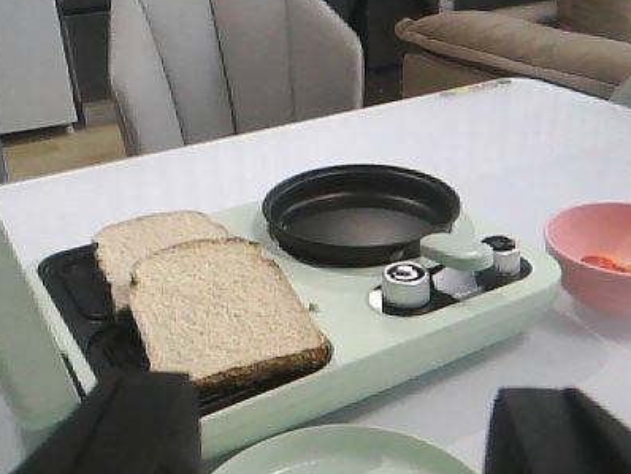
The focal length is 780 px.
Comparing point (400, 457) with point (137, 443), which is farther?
point (400, 457)

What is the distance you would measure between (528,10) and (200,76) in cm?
115.9

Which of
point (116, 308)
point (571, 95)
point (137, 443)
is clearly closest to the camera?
point (137, 443)

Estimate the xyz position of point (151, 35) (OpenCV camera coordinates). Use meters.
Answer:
(-0.288, -0.355, 1.394)

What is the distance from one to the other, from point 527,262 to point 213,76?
1.017m

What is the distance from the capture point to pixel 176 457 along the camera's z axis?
0.099m

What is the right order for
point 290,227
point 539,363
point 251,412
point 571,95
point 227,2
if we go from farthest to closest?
1. point 227,2
2. point 571,95
3. point 290,227
4. point 539,363
5. point 251,412

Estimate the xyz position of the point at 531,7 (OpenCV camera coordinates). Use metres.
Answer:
(0.621, -0.659, 2.227)

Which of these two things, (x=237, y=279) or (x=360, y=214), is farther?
(x=360, y=214)

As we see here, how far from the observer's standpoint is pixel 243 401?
1.486 ft

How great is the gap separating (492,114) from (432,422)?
66.2 cm

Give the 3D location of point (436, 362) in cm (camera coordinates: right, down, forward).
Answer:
(8.2, 8.5, 52.4)

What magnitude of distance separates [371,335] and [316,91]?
104.8 cm

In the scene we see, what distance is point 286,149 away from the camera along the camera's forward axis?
980mm

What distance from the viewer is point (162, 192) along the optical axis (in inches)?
34.36

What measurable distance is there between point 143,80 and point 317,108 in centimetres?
33.4

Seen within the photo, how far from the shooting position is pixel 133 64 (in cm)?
134.2

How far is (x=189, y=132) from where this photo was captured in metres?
1.464

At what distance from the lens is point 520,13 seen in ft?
7.175

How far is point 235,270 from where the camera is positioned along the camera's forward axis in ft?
1.750

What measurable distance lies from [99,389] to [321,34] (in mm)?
1412

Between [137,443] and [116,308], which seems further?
[116,308]

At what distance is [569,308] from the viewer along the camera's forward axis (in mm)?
629
